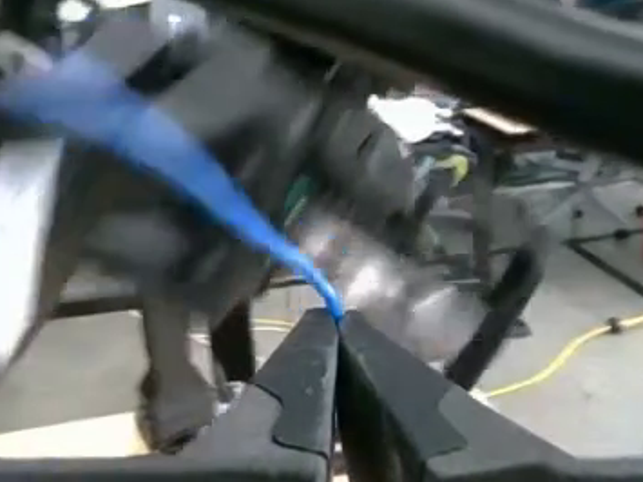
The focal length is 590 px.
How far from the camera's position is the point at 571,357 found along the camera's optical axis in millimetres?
2212

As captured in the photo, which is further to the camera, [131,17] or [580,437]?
[580,437]

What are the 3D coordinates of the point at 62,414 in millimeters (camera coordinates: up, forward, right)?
(-622, 2041, -932)

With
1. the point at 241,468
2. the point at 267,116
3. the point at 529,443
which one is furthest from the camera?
the point at 267,116

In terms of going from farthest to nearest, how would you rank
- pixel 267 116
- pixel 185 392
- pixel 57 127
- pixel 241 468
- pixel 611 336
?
pixel 611 336
pixel 185 392
pixel 267 116
pixel 57 127
pixel 241 468

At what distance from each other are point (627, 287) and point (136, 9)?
2.890 metres

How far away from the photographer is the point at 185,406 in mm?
652

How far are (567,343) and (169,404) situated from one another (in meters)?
2.006

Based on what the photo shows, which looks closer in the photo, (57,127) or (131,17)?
(57,127)

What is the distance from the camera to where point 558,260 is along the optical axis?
116.23 inches

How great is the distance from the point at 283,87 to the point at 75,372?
7.963 feet

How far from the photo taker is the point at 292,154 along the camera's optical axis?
0.437 ft

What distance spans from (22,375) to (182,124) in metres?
2.520

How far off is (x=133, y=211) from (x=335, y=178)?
0.162ft

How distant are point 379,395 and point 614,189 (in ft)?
12.951

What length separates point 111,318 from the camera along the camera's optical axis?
267.8 cm

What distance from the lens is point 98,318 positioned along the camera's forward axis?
2687 millimetres

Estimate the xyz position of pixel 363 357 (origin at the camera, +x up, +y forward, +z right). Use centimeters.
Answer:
(-1.7, 8.4, 0.6)

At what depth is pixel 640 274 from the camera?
2.752 meters

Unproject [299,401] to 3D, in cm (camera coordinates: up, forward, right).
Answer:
(-1.9, 7.0, -0.3)

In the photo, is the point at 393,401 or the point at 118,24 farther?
the point at 118,24

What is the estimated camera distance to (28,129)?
3.66 inches

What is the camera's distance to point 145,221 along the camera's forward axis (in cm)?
12.2
